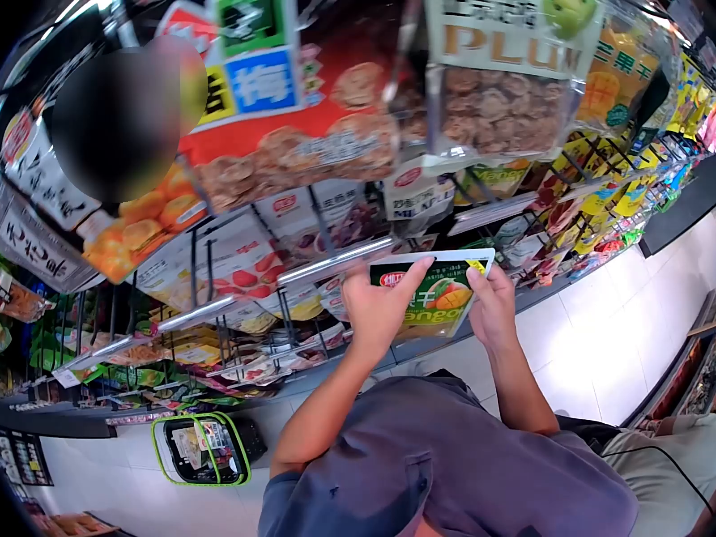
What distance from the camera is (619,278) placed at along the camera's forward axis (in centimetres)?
137.1

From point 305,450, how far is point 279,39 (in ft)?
1.387

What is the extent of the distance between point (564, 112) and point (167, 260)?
1.883 ft

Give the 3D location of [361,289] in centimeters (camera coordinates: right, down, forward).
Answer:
(0.4, 2.4, 31.2)

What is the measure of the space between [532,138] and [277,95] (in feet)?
0.661

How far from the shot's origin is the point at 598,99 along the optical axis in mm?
177

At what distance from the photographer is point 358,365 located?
32.2 centimetres

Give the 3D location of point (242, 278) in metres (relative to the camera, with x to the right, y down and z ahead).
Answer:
(-0.184, 0.015, 0.414)

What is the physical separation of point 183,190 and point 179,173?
0.016 meters

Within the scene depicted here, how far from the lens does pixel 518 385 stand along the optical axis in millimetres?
329

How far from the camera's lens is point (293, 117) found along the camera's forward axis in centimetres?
13.7

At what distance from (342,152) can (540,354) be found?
187.3 cm

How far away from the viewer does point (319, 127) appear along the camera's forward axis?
14.8 centimetres

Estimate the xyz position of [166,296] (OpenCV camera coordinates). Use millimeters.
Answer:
(-373, 53, 439)

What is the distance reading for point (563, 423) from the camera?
2.453ft

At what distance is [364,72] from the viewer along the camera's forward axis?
12.3cm

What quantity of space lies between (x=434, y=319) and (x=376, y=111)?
32.2 centimetres

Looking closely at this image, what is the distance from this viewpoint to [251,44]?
0.092 metres
